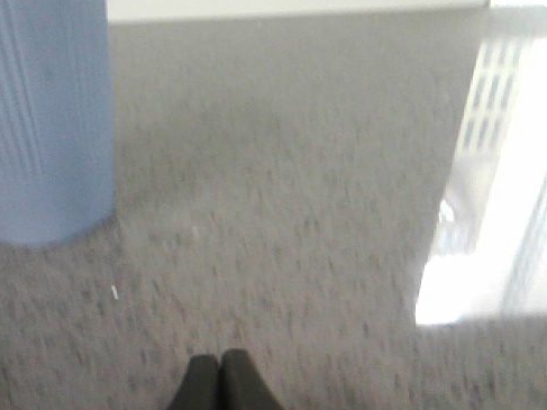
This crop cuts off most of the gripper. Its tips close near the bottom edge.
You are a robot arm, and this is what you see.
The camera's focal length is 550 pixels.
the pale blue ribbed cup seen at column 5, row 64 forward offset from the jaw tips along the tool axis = 88 millimetres
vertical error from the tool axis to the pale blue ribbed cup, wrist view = up 62 millimetres
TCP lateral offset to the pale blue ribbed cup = left 69 millimetres
